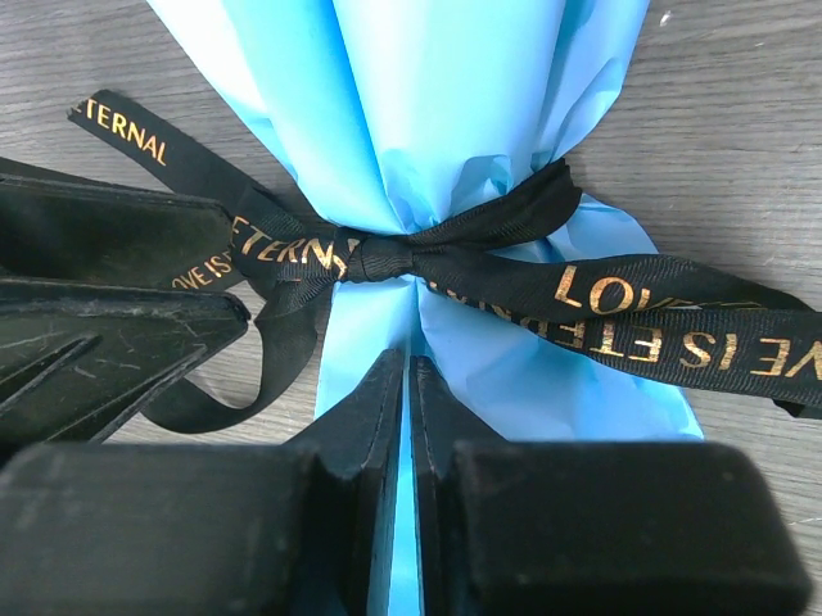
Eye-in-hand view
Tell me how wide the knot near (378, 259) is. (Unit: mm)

11

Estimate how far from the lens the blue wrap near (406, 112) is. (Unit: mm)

111

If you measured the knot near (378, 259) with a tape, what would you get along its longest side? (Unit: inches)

0.7

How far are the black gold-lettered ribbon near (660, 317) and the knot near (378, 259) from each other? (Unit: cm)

7.0

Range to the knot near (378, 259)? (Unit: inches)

5.2

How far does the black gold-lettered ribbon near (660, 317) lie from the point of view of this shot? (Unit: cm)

11.3

